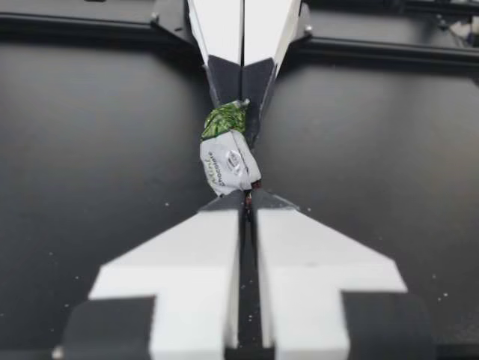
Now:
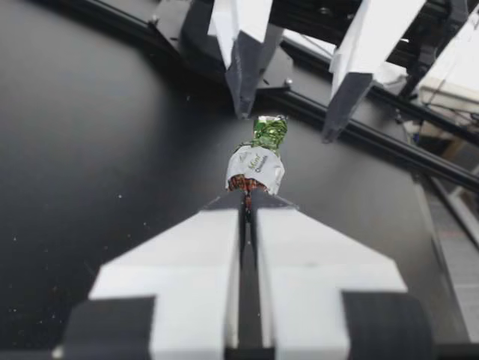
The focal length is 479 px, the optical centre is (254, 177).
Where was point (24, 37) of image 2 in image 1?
[38, 81]
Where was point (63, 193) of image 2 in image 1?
[111, 219]
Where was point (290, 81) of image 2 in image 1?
[309, 27]
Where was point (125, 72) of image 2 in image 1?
[141, 79]
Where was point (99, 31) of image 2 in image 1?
[106, 49]
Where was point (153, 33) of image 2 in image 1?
[157, 31]
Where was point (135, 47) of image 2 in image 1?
[145, 52]
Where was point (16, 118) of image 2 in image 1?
[50, 161]
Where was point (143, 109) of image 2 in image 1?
[168, 109]
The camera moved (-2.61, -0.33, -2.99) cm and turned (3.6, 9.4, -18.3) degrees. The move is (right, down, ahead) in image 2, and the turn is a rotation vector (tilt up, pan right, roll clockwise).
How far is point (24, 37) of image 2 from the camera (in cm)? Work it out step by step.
In image 1: (38, 81)
Lens distortion: small
With the camera's turn undone = (38, 81) rotated by (-3.6, -9.4, 18.3) degrees = (-18, 24)
Shift in x = -18 - 24 = -42 px
Pixels from centre = -18 - 254 = -272 px
Depth = (focal length · move right - pixels from centre · move ahead) / shift = (479 · (-2.61) - (-272) · (-2.99)) / (-42) = (-1250.19 - 813.28) / (-42) = -2063.47 / (-42) = 49.1 cm
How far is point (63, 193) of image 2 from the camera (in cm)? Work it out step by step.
In image 1: (111, 219)
Lens distortion: small
With the camera's turn undone = (111, 219) rotated by (-3.6, -9.4, 18.3) degrees = (9, 189)
Shift in x = 9 - 63 = -54 px
Pixels from centre = 9 - 254 = -245 px
Depth = (focal length · move right - pixels from centre · move ahead) / shift = (479 · (-2.61) - (-245) · (-2.99)) / (-54) = (-1250.19 - 732.55) / (-54) = -1982.74 / (-54) = 36.7 cm
